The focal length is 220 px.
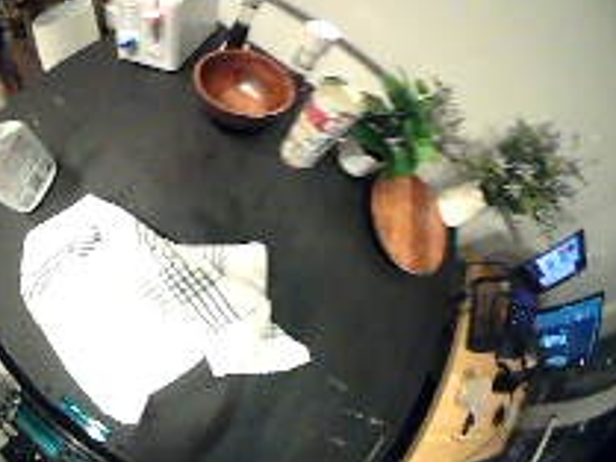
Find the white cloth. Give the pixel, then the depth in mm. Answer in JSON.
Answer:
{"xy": [145, 304], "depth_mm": 240}

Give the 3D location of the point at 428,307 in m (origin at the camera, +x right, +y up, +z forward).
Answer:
(0.296, -0.193, 0.504)

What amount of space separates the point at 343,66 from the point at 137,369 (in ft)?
2.430

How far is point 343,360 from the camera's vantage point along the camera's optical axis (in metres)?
0.371

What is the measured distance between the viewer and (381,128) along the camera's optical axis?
1.235 feet

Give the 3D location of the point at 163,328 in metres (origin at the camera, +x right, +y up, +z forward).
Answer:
(-0.184, -0.135, 0.245)

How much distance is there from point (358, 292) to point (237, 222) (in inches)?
10.15

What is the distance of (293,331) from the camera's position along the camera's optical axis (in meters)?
0.345

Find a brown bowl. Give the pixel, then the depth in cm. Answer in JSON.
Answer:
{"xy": [243, 83], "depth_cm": 38.3}

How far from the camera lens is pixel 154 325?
24.0 centimetres

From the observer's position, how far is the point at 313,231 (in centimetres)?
40.7

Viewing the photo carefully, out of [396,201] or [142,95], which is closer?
[142,95]

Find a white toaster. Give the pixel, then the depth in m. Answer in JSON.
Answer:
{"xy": [169, 10], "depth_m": 0.207}

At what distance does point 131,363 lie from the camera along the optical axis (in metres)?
0.213

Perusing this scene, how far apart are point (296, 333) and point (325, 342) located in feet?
0.190

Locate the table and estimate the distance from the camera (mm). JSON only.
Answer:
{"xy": [225, 192], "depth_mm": 346}

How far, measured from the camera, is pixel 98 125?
0.256 metres

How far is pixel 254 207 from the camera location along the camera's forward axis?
14.37 inches

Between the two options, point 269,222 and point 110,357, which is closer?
point 110,357

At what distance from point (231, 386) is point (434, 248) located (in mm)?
514

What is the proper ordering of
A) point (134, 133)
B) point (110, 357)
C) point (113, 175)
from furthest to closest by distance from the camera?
point (134, 133) → point (113, 175) → point (110, 357)
